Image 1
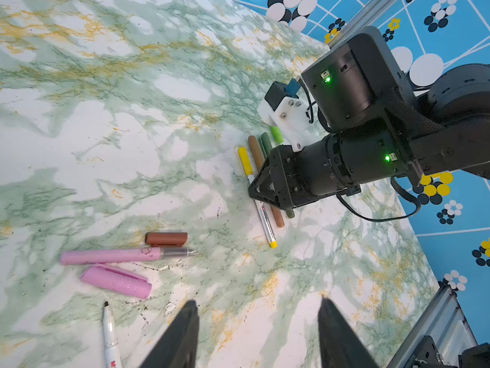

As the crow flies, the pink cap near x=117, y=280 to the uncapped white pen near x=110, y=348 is 1.9 inches.
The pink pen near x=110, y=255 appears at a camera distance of 9.5 inches.
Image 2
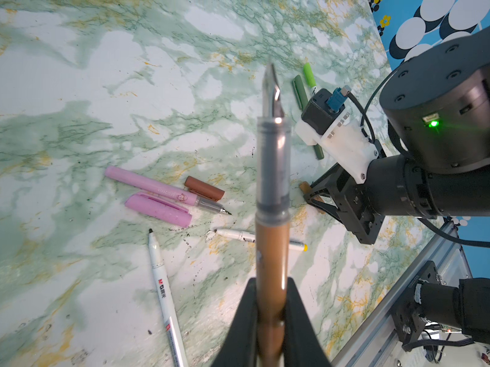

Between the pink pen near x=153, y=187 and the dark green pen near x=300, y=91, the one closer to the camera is the pink pen.
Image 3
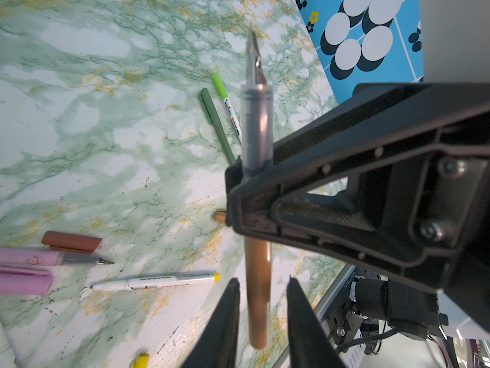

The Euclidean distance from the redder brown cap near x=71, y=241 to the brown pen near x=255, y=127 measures 8.9 inches.
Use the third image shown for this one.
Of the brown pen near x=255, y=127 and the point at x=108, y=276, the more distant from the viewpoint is the point at x=108, y=276.
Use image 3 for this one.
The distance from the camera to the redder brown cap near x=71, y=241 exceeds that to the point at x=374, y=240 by 5.2 inches.
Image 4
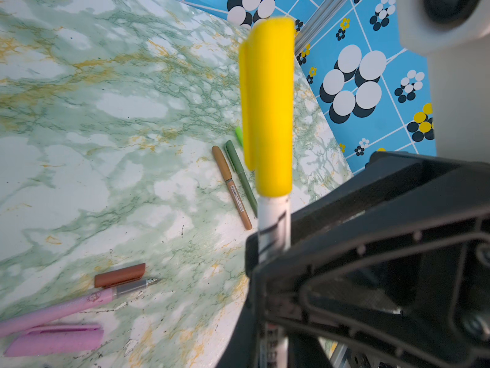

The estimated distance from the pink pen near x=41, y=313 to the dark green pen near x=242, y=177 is 9.9 inches.
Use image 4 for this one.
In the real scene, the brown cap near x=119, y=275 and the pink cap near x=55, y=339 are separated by 2.1 inches, point to point.
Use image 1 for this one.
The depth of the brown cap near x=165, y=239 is 10.7 inches.
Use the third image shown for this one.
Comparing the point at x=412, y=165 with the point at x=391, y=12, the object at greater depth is the point at x=391, y=12.
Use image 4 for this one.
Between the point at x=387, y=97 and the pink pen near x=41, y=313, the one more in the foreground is the pink pen near x=41, y=313.
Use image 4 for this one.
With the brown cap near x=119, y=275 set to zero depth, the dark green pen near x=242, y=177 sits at 5.0 inches.
